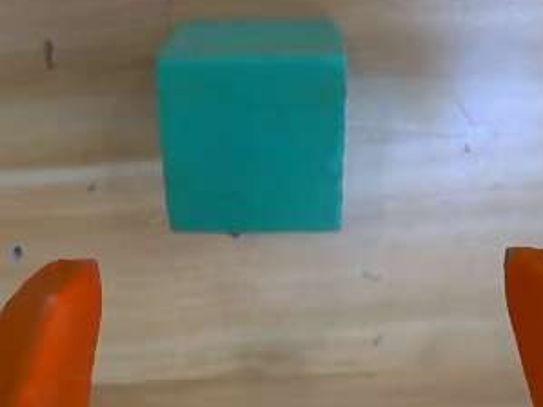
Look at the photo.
Prompt: distance from camera to the green cube @ (249, 128), in centimeters? No need to be exact.
Response: Approx. 15 centimeters

Prompt: Can I get the width of the green cube @ (249, 128), in centimeters? No need to be exact.
Response: Approx. 4 centimeters

